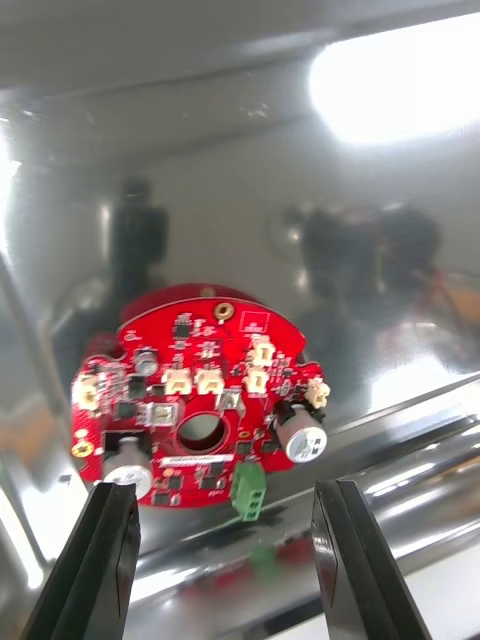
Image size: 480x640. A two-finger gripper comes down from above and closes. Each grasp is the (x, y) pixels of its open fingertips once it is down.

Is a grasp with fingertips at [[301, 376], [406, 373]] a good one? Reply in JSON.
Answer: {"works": false, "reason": "slips"}

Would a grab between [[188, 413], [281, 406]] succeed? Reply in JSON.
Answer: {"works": false, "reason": "finger_hits_object"}

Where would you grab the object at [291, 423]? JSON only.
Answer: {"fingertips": [[246, 421], [345, 412]]}

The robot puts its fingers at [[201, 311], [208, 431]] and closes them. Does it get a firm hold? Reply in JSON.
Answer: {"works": true}

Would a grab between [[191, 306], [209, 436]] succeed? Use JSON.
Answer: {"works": true}

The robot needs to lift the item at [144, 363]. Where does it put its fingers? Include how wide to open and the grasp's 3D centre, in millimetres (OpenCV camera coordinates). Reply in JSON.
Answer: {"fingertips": [[193, 333], [194, 417]], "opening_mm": 33, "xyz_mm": [-12, 23, 133]}

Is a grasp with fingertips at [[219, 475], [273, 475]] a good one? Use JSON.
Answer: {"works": true}

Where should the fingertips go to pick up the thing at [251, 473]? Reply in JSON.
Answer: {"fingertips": [[207, 483], [279, 483]]}

